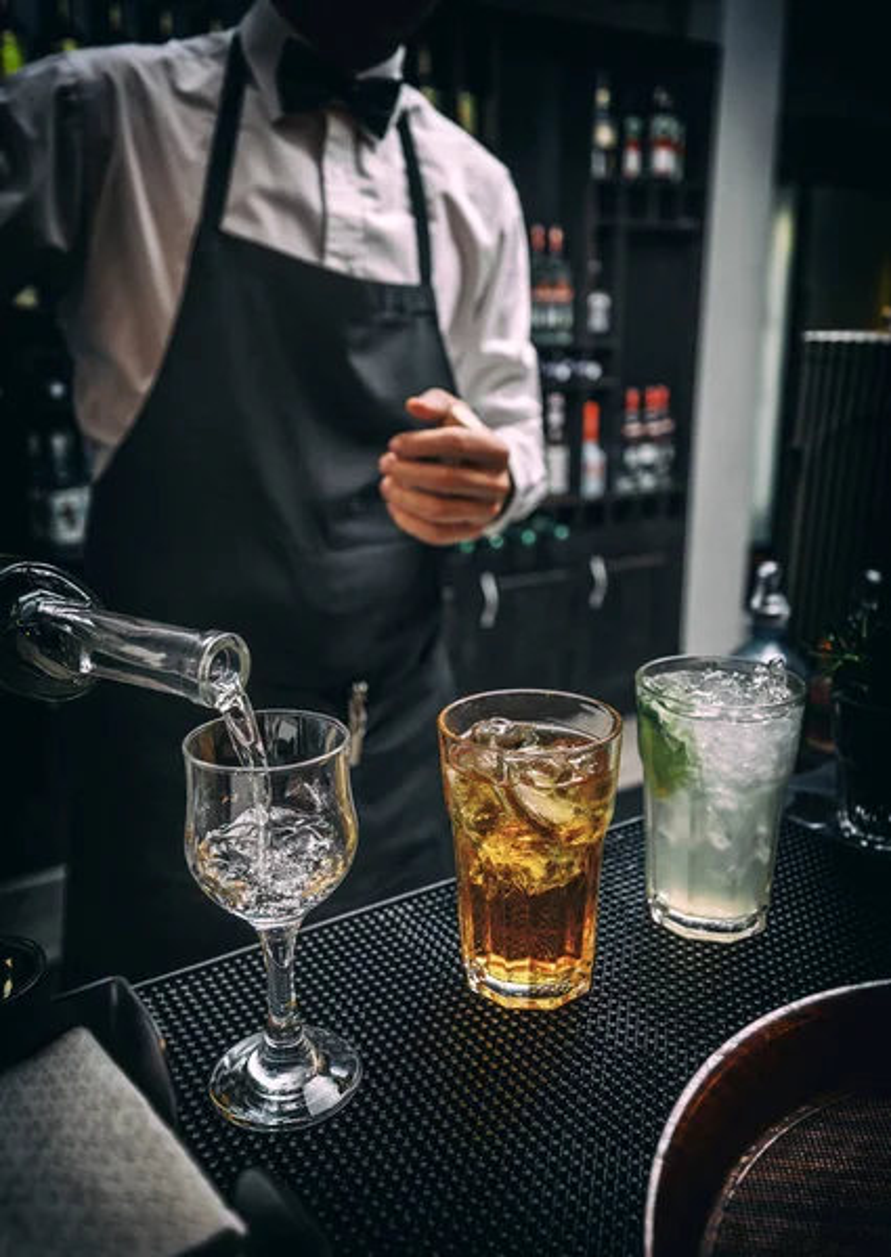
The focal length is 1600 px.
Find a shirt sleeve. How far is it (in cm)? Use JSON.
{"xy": [506, 361], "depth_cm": 141.8}
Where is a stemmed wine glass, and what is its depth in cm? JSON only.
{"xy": [275, 891], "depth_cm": 76.3}
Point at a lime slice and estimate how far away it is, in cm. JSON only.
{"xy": [663, 751], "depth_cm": 87.9}
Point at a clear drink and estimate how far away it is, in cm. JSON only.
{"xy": [529, 839], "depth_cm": 81.0}
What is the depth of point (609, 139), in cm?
256.9
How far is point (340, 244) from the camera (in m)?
1.262
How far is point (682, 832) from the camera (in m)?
0.871
